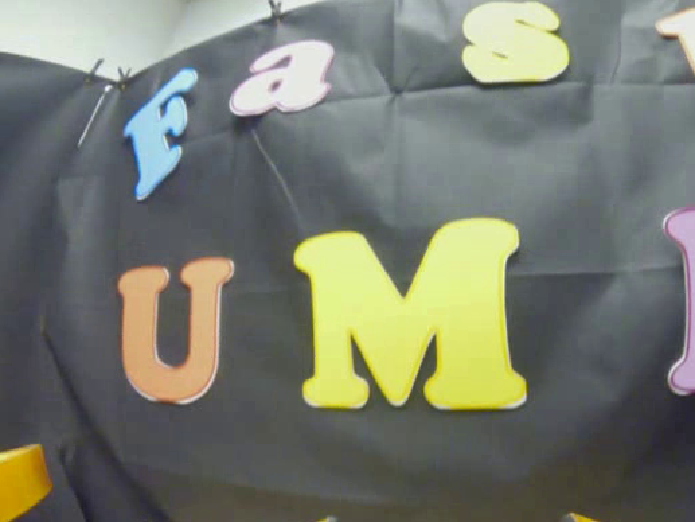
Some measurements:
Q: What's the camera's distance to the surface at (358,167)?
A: Roughly 72.6 cm from the viewpoint.
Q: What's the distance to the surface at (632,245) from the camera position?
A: That's 53.5 cm.
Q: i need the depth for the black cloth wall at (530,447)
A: Looks like 51.0 cm.
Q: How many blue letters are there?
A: Just one.
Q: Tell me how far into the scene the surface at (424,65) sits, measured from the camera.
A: The camera is 75.2 cm from the surface at (424,65).
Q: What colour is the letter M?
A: Yellow.
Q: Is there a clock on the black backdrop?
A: No, there is no clock on it.
